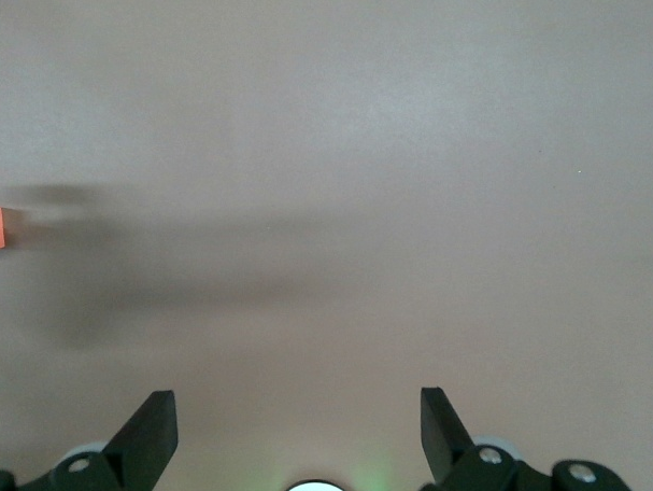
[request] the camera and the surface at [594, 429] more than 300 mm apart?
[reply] Yes
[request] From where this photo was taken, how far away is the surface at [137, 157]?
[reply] 619 mm
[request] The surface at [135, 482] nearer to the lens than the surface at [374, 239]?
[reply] Yes
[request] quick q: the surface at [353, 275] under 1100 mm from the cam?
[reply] Yes
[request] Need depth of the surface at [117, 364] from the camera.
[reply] 694 mm
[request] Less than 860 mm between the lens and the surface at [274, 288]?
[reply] Yes
